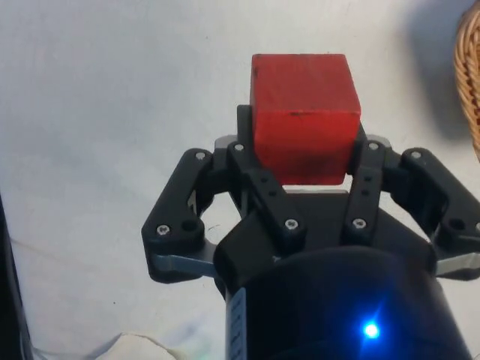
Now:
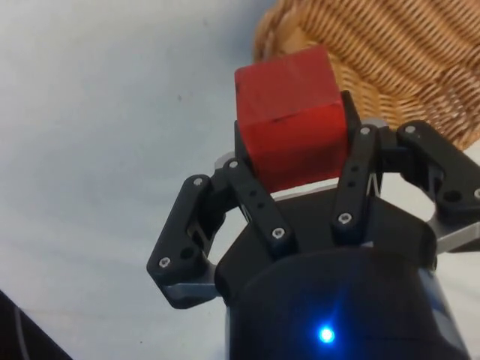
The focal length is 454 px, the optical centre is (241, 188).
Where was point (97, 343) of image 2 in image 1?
[65, 296]
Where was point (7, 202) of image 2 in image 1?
[89, 107]
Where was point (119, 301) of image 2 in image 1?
[124, 251]
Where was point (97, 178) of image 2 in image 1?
[198, 110]
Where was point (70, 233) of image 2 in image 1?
[128, 162]
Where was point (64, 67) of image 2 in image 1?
out of view
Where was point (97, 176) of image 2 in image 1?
[199, 108]
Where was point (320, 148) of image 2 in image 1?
moved
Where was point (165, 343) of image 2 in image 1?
[137, 309]
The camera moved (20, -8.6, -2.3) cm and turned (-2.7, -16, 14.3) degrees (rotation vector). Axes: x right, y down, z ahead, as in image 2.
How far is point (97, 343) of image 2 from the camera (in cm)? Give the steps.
Same point in image 1: (65, 296)
Lens distortion: small
Corrected for the turn = (65, 296) rotated by (2.7, 16, -14.3) degrees = (226, 290)
Shift in x = 226 − 97 = 129 px
Pixels from centre = 226 − 241 = -15 px
Depth = (focal length × move right − pixels from centre × move ahead) / shift = (454 × 20 − (-15) × (-2.3)) / 129 = (9080 − 34.5) / 129 = 9045.5 / 129 = 70.1 cm
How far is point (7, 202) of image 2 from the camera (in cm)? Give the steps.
Same point in image 1: (89, 107)
Lens distortion: small
Corrected for the turn = (89, 107) rotated by (2.7, 16, -14.3) degrees = (202, 113)
Shift in x = 202 − 7 = 195 px
Pixels from centre = 202 − 241 = -39 px
Depth = (focal length × move right − pixels from centre × move ahead) / shift = (454 × 20 − (-39) × (-2.3)) / 195 = (9080 − 89.7) / 195 = 8990.3 / 195 = 46.1 cm
